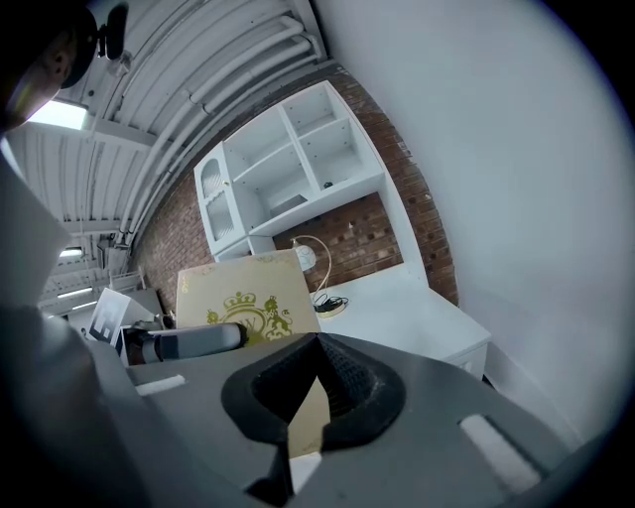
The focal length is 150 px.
Between the spot at (344, 317) and the spot at (235, 129), the object deeper in the scene is the spot at (235, 129).
The depth at the spot at (191, 277) is one hundred forty-eight millimetres.
The distance separating the spot at (191, 277) and the spot at (406, 232) is roughly six hundred ninety-nine millimetres.
The nearer to the camera, of the spot at (406, 232) and the spot at (230, 210), is the spot at (406, 232).
From the camera's viewpoint, the farther of the spot at (336, 321) and the spot at (350, 366) is the spot at (336, 321).
The distance separating the spot at (336, 321) and the spot at (344, 317) is roughly thirty-seven millimetres.
From the spot at (350, 366) to the spot at (235, 129) it is one thousand seven hundred thirty-two millimetres.
